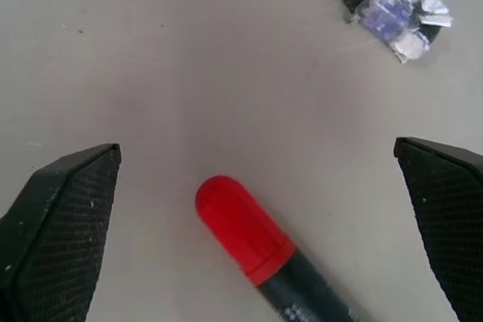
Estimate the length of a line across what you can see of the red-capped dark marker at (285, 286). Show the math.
Real size ~ 1.7 cm
Edge pixels: (269, 301), (311, 264)
Size in the image = sqrt((311 - 269)**2 + (301 - 264)**2) = 56 px
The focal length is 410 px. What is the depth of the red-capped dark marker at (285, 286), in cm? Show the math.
Distance = focal length * real size / size in the image = 410 * 1.7 / 56 = 12.4 cm
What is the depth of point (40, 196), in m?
0.067
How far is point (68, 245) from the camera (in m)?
0.069
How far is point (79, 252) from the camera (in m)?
0.073
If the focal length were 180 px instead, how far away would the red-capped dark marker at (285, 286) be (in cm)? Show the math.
Distance = focal length * real size / size in the image = 180 * 1.7 / 56 = 5.5 cm
